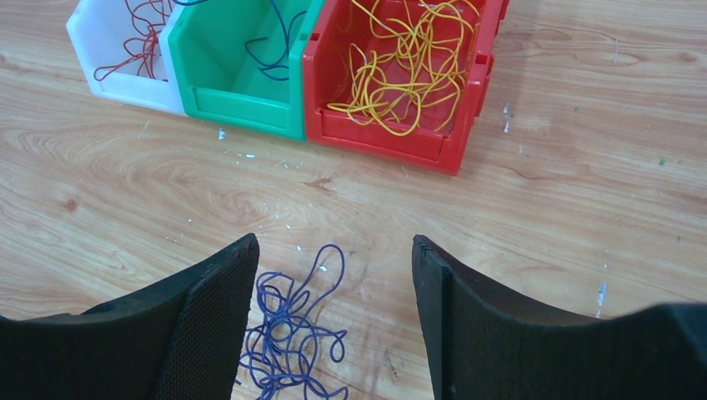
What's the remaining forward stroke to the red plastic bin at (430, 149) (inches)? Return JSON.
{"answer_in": 4}
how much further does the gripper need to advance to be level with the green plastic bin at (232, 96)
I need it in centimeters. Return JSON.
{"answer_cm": 17}
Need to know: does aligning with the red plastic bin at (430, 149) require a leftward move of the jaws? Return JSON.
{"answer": false}
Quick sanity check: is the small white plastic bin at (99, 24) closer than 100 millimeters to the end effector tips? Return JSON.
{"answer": false}
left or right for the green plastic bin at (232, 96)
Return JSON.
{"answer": "left"}
